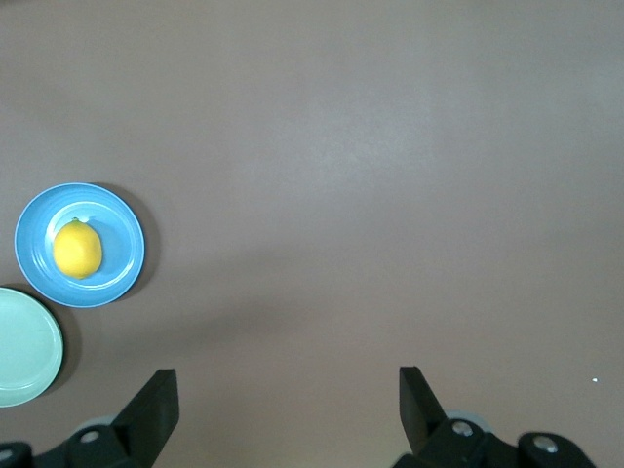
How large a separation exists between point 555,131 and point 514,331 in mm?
348

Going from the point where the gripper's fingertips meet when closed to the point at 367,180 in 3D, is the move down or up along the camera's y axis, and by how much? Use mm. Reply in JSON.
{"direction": "up", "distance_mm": 149}

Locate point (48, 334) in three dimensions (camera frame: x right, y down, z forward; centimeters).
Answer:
(-43.6, 16.3, 61.2)

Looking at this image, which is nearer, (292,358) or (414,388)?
(414,388)

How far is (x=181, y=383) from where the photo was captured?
0.642 metres

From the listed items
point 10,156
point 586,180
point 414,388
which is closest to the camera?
point 414,388

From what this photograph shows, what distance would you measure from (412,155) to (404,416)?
0.530 m

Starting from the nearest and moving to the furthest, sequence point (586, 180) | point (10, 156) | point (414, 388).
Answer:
1. point (414, 388)
2. point (10, 156)
3. point (586, 180)

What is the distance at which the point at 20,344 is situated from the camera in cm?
61.3

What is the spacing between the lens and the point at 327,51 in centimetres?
59.3

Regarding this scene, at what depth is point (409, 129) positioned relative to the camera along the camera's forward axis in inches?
24.06

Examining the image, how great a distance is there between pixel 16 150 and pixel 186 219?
28.7cm

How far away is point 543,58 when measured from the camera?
607mm

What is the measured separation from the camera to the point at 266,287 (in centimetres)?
63.0

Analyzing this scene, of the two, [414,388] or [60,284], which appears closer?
[414,388]

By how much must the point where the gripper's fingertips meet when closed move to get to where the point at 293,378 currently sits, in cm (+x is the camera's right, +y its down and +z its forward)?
(-2.4, 18.7, 48.6)

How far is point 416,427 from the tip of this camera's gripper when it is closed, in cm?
6.0

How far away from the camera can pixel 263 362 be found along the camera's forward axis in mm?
644

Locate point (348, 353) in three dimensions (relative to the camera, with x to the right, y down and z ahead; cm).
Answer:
(5.9, 20.3, 64.9)

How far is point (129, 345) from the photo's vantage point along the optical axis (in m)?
0.632

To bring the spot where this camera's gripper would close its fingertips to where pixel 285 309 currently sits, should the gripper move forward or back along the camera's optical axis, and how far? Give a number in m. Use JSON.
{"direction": "forward", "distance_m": 0.472}

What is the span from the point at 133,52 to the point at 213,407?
1.956 ft

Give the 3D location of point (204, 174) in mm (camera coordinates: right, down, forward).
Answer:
(-177, -99, 607)

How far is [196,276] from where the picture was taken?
624mm

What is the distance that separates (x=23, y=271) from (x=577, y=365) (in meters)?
0.946

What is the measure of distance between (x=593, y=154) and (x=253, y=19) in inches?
23.63

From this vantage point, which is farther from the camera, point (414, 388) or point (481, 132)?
point (481, 132)
